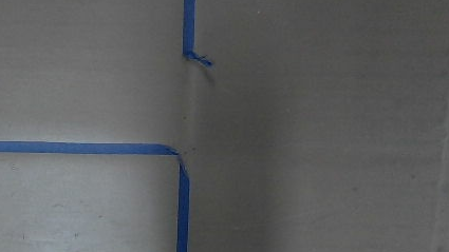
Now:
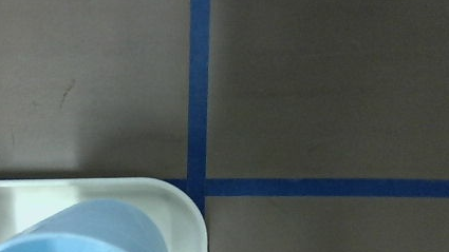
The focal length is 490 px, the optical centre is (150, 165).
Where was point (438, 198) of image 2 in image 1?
[65, 153]
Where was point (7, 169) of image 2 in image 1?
out of view
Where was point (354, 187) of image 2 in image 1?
[16, 146]
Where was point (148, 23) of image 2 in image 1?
out of view
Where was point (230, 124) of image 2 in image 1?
out of view
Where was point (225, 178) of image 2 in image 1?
out of view
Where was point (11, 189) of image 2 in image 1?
out of view
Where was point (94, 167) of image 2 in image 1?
out of view
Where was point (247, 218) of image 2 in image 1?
out of view
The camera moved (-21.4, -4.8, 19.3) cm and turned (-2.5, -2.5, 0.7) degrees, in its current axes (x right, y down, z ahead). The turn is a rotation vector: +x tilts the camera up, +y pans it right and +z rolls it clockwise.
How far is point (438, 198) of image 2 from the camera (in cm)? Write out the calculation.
Match in image 1: (65, 153)
Lens distortion: small
Corrected for the turn = (65, 153) rotated by (2.5, 2.5, -0.7) degrees = (86, 133)
Disparity in x = 86 - 438 = -352 px
Pixels from centre = 86 - 150 = -64 px
Depth = (focal length · move right - pixels from centre · move ahead) / disparity = (490 · (-21.4) - (-64) · 19.3) / (-352) = (-10486 - (-1235.2)) / (-352) = -9250.8 / (-352) = 26.3 cm
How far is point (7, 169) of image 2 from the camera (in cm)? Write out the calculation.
Match in image 1: out of view, so can't triangulate
Estimated depth ≈ 27.0 cm
